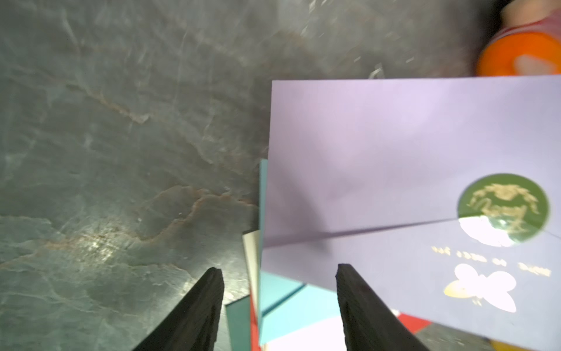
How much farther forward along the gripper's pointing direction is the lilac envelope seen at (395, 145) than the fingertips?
Around 5.2 centimetres forward.

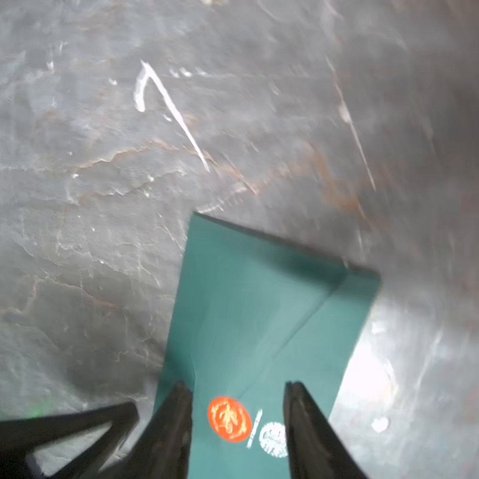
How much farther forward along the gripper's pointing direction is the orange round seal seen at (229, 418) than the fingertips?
Around 4.4 centimetres forward.

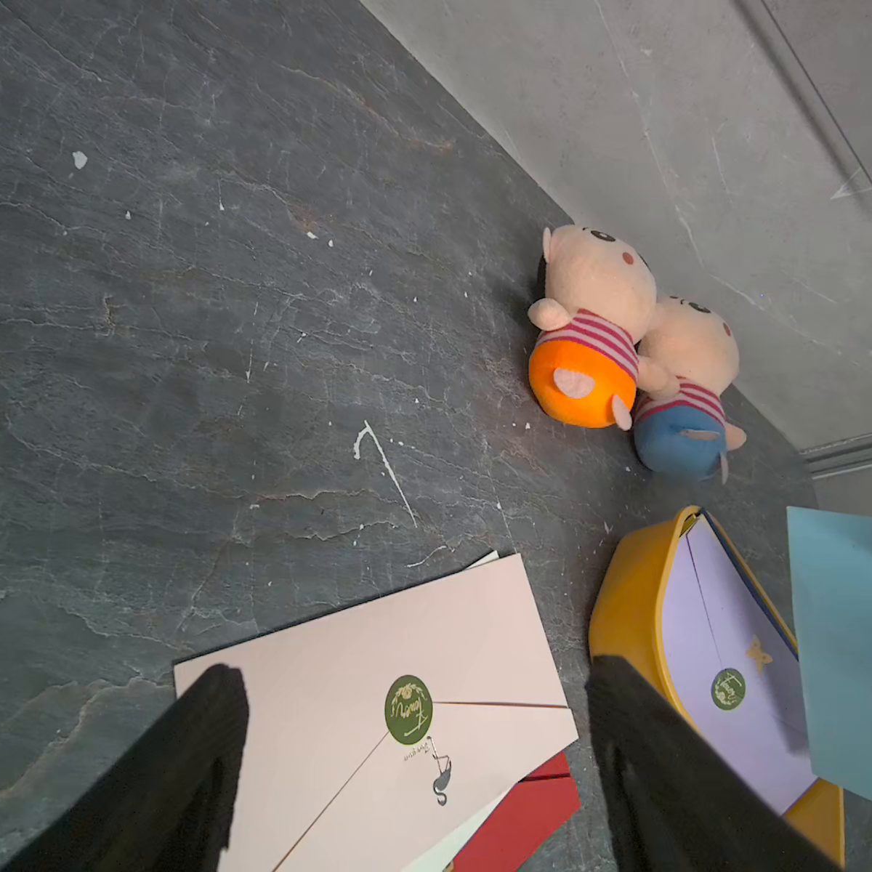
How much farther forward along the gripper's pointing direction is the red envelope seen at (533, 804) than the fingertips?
Around 9.9 centimetres forward.

